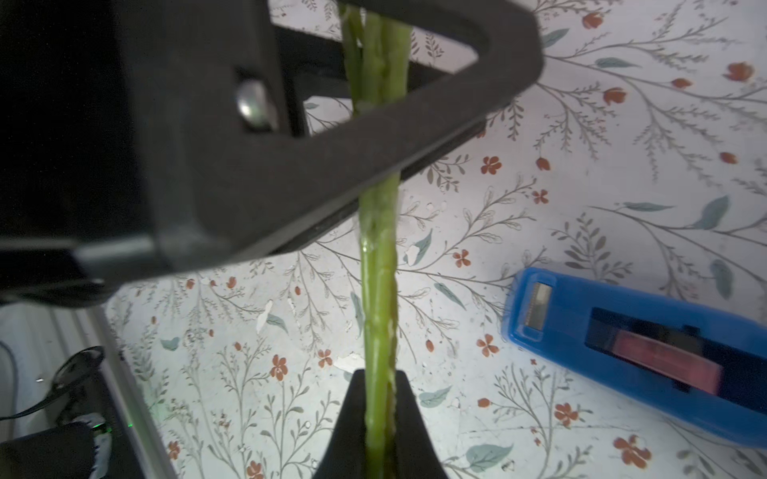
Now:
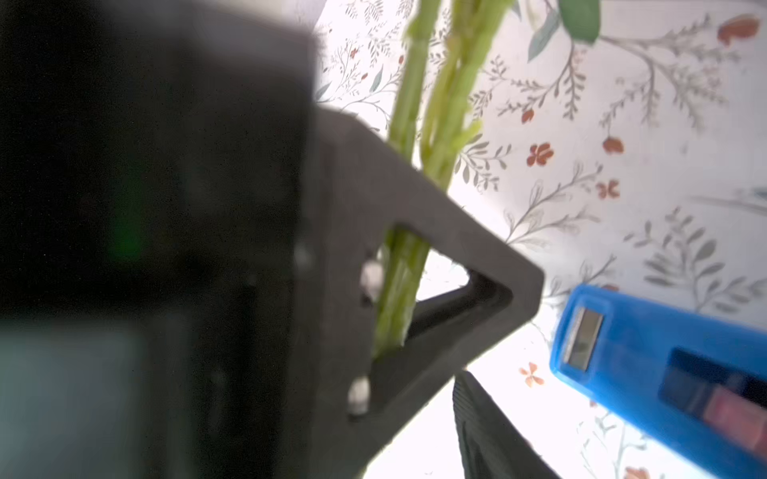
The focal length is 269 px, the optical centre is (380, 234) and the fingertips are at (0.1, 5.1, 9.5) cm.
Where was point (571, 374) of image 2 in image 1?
[531, 333]
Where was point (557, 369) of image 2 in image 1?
[517, 332]
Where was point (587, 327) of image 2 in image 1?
[541, 296]
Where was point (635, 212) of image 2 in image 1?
[558, 215]
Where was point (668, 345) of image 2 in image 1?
[589, 306]
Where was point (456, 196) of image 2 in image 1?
[422, 194]
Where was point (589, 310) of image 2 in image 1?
[541, 283]
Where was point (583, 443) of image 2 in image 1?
[527, 393]
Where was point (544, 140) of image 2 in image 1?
[494, 154]
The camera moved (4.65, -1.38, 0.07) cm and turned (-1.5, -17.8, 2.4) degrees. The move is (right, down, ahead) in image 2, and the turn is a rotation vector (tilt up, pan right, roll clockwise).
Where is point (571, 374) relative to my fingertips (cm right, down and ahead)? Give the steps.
Match in image 1: (531, 333)
Lens distortion: small
With the camera's turn undone = (531, 333) rotated by (1.5, 17.8, -2.4) degrees = (672, 341)
Shift in x = 672 - 571 = 101 px
Pixels from centre = 672 - 380 = 292 px
Depth = (focal length * move right - pixels from centre * move ahead) / shift = (269 * 4.65 - 292 * 0.07) / 101 = (1250.85 - 20.44) / 101 = 1230.41 / 101 = 12.2 cm
Right of the camera ~ 8.7 cm
Down from the camera ~ 5.9 cm
Offset = (right, down, depth) - fingertips = (8.7, 5.9, 12.2) - (0.1, 5.1, 9.5) = (8.6, 0.8, 2.7) cm
If I closed now, would that point be between the fingertips? no
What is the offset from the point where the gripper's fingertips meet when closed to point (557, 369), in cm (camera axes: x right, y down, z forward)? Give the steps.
Match in image 1: (517, 332)
Lens distortion: small
With the camera's turn undone = (517, 332) rotated by (1.5, 17.8, -2.4) degrees = (650, 339)
Shift in x = 650 - 557 = 93 px
Pixels from centre = 650 - 380 = 270 px
Depth = (focal length * move right - pixels from centre * move ahead) / shift = (269 * 4.65 - 270 * 0.07) / 93 = (1250.85 - 18.9) / 93 = 1231.95 / 93 = 13.2 cm
Right of the camera ~ 8.8 cm
Down from the camera ~ 6.2 cm
Offset = (right, down, depth) - fingertips = (8.8, 6.2, 13.2) - (0.1, 5.1, 9.5) = (8.7, 1.1, 3.7) cm
If I closed now, would that point be between the fingertips? no
